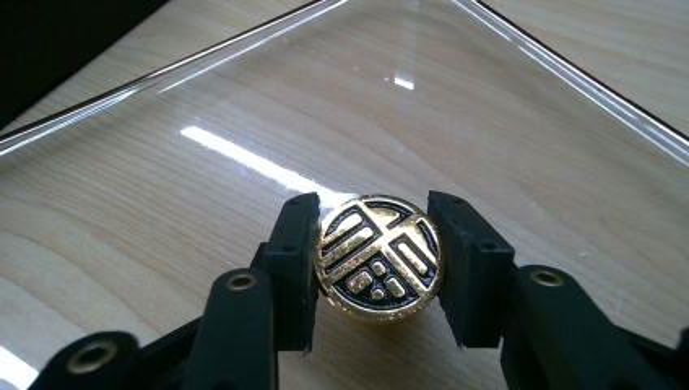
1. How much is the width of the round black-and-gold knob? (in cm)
It measures about 2.7 centimetres.
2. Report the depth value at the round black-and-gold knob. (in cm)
Depth: 7.3 centimetres.
